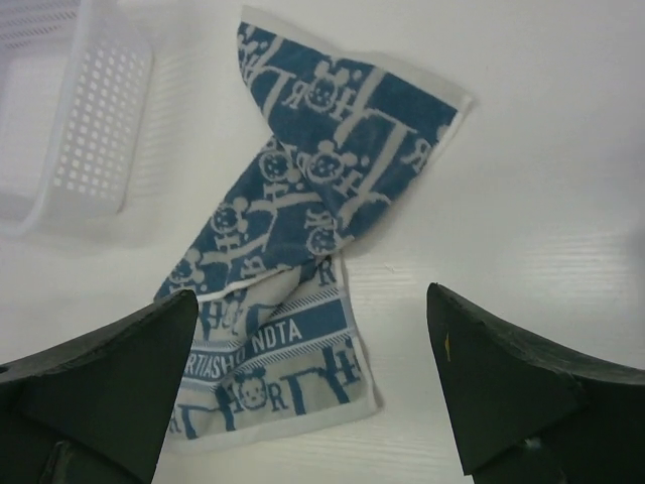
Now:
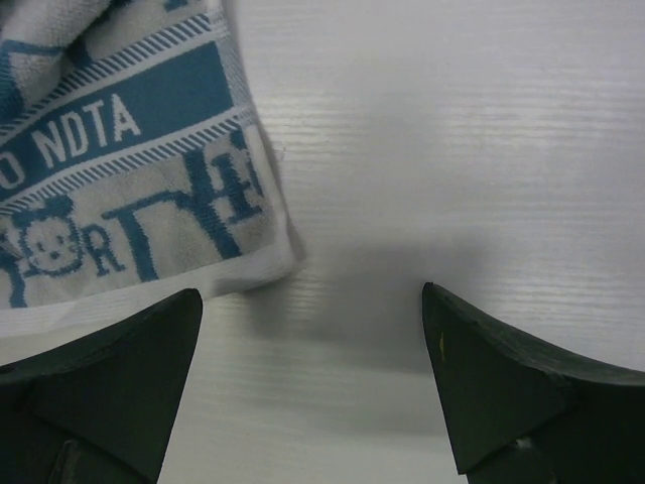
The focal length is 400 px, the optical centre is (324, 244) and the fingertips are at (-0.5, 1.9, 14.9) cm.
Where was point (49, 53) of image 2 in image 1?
[272, 307]
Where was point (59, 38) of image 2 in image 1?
[277, 301]
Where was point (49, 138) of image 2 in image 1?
[257, 338]
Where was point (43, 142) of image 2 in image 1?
[254, 340]
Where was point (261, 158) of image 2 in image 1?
[360, 353]
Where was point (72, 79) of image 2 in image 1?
[273, 312]
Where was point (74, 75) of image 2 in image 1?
[276, 311]
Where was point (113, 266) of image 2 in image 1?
[281, 406]
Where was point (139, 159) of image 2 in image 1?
[300, 350]
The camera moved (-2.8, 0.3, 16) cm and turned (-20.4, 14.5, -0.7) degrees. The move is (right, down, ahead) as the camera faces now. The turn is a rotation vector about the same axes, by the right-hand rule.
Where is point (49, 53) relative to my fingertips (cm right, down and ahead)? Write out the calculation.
Same point in image 1: (272, 307)
Lens distortion: small
Without the rotation = (272, 307) rotated by (20.4, -14.5, 0.7) degrees = (161, 160)
Parallax in x = 161 - 49 = 112 px
Pixels from centre = 161 - 324 = -163 px
Depth = (focal length * move right - pixels from centre * move ahead) / parallax = (400 * (-2.8) - (-163) * 16) / 112 = (-1120 - (-2608)) / 112 = 1488 / 112 = 13.3 cm
Right of the camera: about -9.3 cm
Down from the camera: about -6.4 cm
Offset = (right, down, depth) - fingertips = (-9.3, -6.4, 13.3) - (-0.5, 1.9, 14.9) = (-8.8, -8.3, -1.6) cm
Would the fingertips close on that exact spot? no
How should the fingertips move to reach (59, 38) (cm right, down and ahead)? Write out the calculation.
Same point in image 1: (277, 301)
Lens distortion: small
Without the rotation = (277, 301) rotated by (20.4, -14.5, 0.7) degrees = (166, 154)
Parallax in y = 154 - 38 = 116 px
Pixels from centre = 154 - 244 = -90 px
Depth = (focal length * move down - pixels from centre * move ahead) / parallax = (400 * 0.3 - (-90) * 16) / 116 = (120 - (-1440)) / 116 = 1560 / 116 = 13.4 cm
Right of the camera: about -9.0 cm
Down from the camera: about -7.0 cm
Offset = (right, down, depth) - fingertips = (-9.0, -7.0, 13.4) - (-0.5, 1.9, 14.9) = (-8.5, -8.9, -1.5) cm
Would the fingertips close on that exact spot? no
